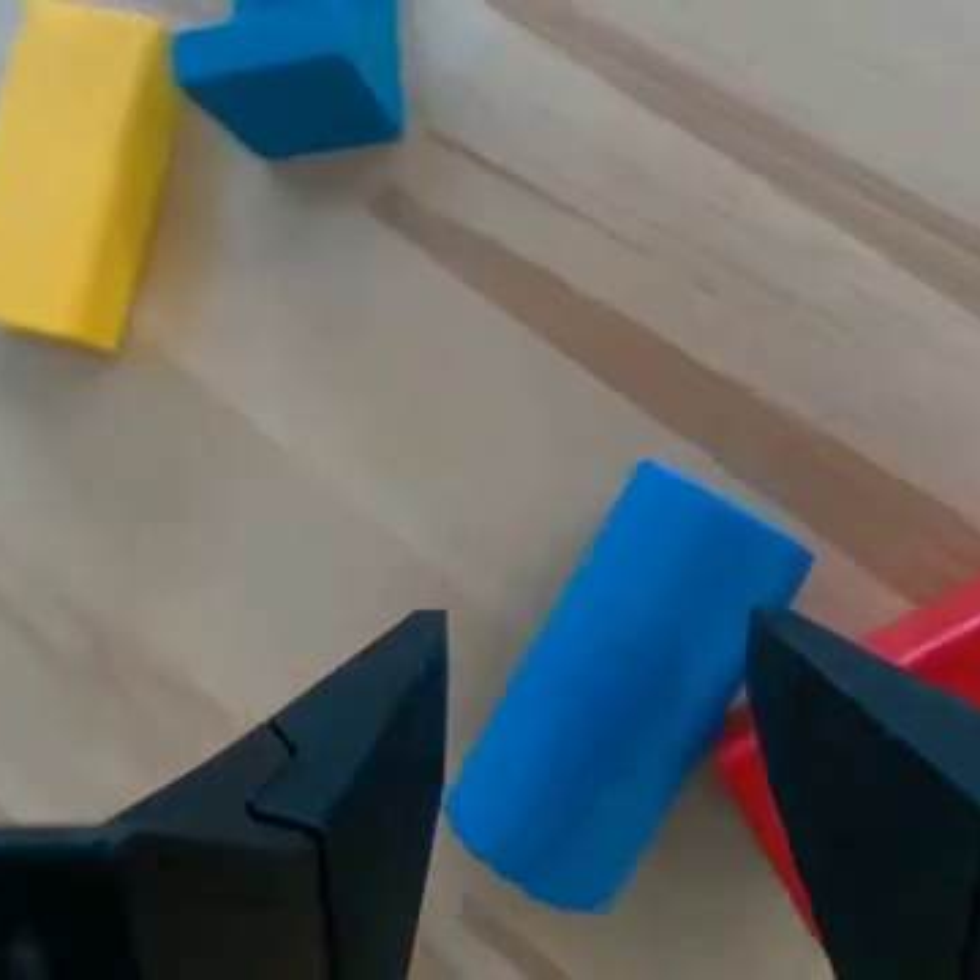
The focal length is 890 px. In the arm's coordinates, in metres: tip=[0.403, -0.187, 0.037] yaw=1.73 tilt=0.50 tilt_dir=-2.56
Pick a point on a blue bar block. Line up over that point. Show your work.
Blue bar block: pixel (622, 690)
Spot straight below the gripper: (624, 634)
Error right in the picture ≈ 0.000 m
Error up in the picture ≈ -0.008 m
Picture right, in the arm's axes = (cos(yaw), sin(yaw)) = (cos(1.73), sin(1.73)) = (-0.159, 0.987)
Picture up, in the arm's axes = (-sin(yaw), cos(yaw)) = (-0.987, -0.159)
Move = error right · picture right + error up · picture up = 0.000 · (-0.159, 0.987) + (-0.008) · (-0.987, -0.159) = (0.008, 0.001) m
New position = tip + move = (0.403, -0.187) + (0.008, 0.001) = (0.411, -0.186) m
Distance to move = √(0.008² + 0.001²) = 0.008 m
Lined up before moving (within 0.02 m)? 0.008 < 0.02, so yes
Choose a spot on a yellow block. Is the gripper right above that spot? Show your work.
Yellow block: pixel (58, 167)
Spot straight below the gripper: (624, 634)
Error right in the picture ≈ -0.104 m
Error up in the picture ≈ 0.084 m
Picture right, in the arm's axes = (cos(yaw), sin(yaw)) = (cos(1.73), sin(1.73)) = (-0.159, 0.987)
Picture up, in the arm's axes = (-sin(yaw), cos(yaw)) = (-0.987, -0.159)
Move = error right · picture right + error up · picture up = -0.104 · (-0.159, 0.987) + 0.084 · (-0.987, -0.159) = (-0.066, -0.116) m
New position = tip + move = (0.403, -0.187) + (-0.066, -0.116) = (0.337, -0.303) m
Distance to move = √((-0.066)² + (-0.116)²) = 0.133 m
Lined up (within 0.02 m)? 0.133 ≥ 0.02, so no
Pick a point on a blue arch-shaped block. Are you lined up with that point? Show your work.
Blue arch-shaped block: pixel (289, 66)
Spot straight below the gripper: (624, 634)
Error right in the picture ≈ -0.052 m
Error up in the picture ≈ 0.089 m
Picture right, in the arm's axes = (cos(yaw), sin(yaw)) = (cos(1.73), sin(1.73)) = (-0.159, 0.987)
Picture up, in the arm's axes = (-sin(yaw), cos(yaw)) = (-0.987, -0.159)
Move = error right · picture right + error up · picture up = -0.052 · (-0.159, 0.987) + 0.089 · (-0.987, -0.159) = (-0.080, -0.065) m
New position = tip + move = (0.403, -0.187) + (-0.080, -0.065) = (0.323, -0.252) m
Distance to move = √((-0.080)² + (-0.065)²) = 0.103 m
Lined up (within 0.02 m)? 0.103 ≥ 0.02, so no
